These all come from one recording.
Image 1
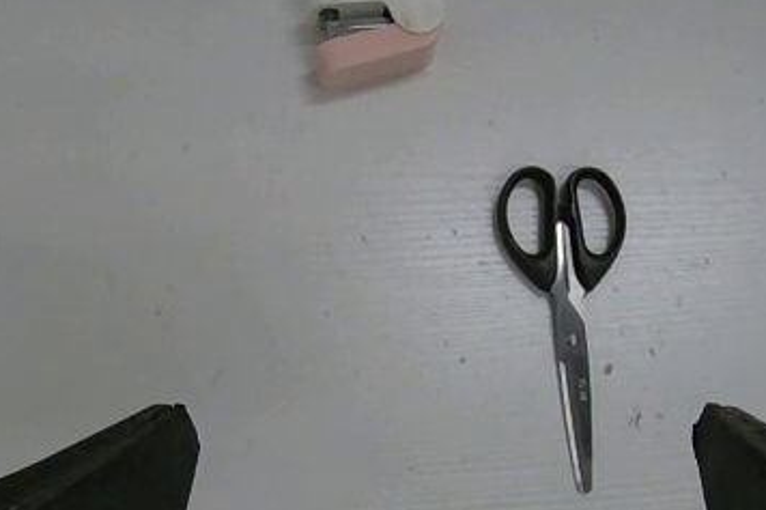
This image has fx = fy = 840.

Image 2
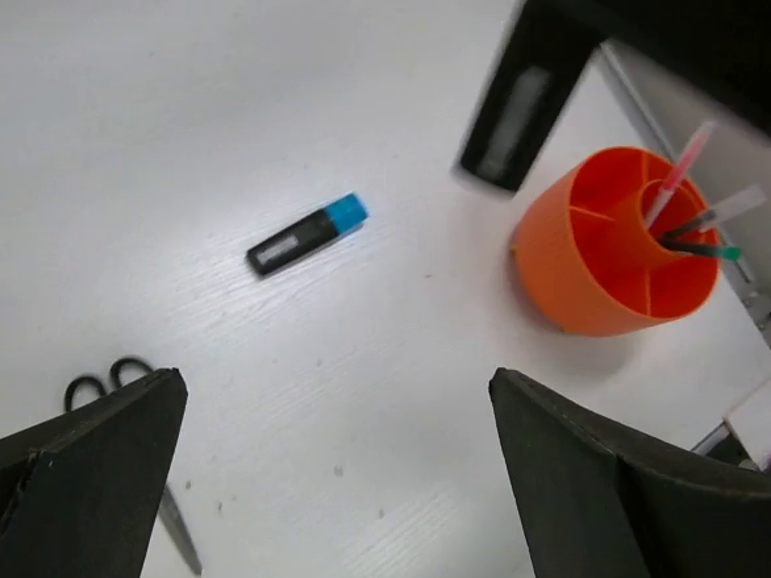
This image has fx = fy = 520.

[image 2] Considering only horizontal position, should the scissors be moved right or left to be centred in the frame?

right

